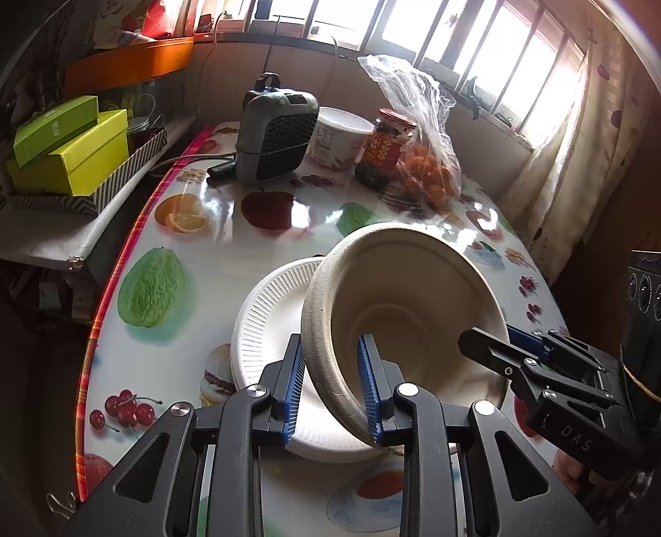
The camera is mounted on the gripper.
**What's the depth of the grey heater at (277,136) in this frame? Don't guess: give absent if it isn't shown.**
274 millimetres

**Where in the image do you see the fruit-print table, and how far from the camera (in millimetres)? Don't guess: give absent if it isn't shown.**
(207,256), 241 millimetres

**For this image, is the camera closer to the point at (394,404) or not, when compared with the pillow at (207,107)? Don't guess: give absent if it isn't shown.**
absent

**is there a white ridged paper plate here**
yep

